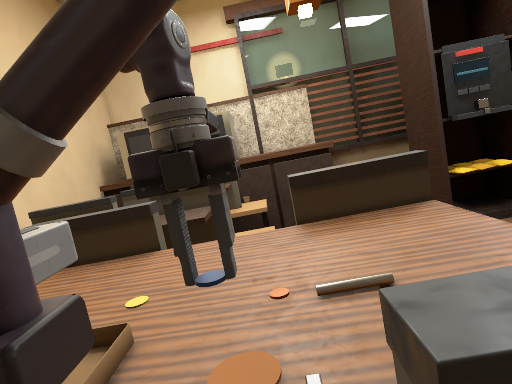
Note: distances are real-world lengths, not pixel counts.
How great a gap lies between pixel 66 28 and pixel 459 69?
131.91 inches

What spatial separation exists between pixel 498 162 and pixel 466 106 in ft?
1.83

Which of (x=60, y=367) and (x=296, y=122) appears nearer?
(x=60, y=367)

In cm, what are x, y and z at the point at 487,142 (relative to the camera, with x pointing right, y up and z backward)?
(230.9, 49.4, -338.0)

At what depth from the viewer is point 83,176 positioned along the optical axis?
346.4cm

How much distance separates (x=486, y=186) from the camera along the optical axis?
3528mm

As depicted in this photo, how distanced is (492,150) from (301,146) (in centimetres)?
188.1

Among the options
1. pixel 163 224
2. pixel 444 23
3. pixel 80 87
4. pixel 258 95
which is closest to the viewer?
pixel 80 87

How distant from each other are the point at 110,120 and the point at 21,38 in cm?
148.2

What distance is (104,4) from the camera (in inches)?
4.32

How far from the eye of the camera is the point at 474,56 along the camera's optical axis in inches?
110.29

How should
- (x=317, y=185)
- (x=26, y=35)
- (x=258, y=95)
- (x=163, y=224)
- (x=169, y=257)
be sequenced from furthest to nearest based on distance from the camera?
1. (x=258, y=95)
2. (x=26, y=35)
3. (x=163, y=224)
4. (x=317, y=185)
5. (x=169, y=257)

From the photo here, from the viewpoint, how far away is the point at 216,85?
4.24 meters

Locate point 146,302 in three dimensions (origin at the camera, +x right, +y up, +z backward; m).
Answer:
(-0.227, -0.229, -0.703)

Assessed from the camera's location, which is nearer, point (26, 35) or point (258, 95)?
point (26, 35)

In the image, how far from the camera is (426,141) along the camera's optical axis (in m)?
3.13

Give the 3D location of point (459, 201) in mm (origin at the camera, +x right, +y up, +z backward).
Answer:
(2098, -98, -3493)

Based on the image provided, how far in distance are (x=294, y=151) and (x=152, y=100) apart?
3.34m

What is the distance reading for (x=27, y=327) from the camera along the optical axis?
0.12 metres

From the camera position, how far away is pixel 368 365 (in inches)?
15.29

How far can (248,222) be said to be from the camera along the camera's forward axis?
368.6 centimetres

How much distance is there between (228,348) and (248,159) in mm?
3230

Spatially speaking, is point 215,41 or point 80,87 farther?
point 215,41
